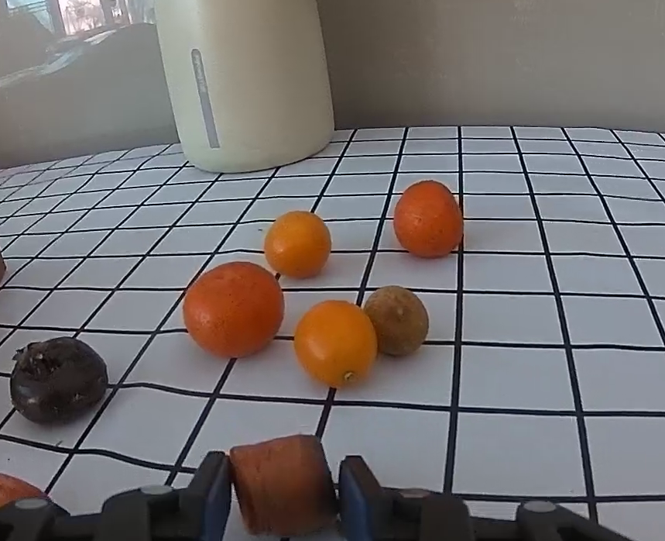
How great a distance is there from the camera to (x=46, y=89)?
58.8 cm

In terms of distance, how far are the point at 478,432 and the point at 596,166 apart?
280 millimetres

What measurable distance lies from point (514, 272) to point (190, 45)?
0.284m

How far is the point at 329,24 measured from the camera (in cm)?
49.8

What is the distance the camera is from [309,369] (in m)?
0.211

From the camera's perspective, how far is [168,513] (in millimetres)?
91

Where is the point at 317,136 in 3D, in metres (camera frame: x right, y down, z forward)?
(-0.011, -0.107, 0.455)

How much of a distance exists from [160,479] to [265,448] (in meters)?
0.071

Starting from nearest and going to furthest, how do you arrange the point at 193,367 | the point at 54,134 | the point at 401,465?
the point at 401,465 → the point at 193,367 → the point at 54,134

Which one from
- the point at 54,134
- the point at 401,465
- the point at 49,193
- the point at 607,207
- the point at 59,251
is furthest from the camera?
the point at 54,134

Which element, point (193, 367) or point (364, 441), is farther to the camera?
point (193, 367)

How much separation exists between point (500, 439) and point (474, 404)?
0.064ft

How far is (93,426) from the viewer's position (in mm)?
210

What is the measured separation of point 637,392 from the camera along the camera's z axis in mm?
194

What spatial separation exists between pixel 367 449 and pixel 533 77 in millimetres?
415

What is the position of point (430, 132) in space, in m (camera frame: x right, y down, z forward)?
(0.085, -0.118, 0.484)

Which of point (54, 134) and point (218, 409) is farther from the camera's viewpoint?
point (54, 134)

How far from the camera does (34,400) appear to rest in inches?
7.94

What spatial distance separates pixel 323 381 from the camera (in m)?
0.211

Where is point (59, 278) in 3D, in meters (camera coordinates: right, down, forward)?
(-0.168, 0.002, 0.330)

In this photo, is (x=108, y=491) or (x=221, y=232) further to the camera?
(x=221, y=232)

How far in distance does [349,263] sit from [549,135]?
259 millimetres

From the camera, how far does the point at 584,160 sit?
1.310 ft
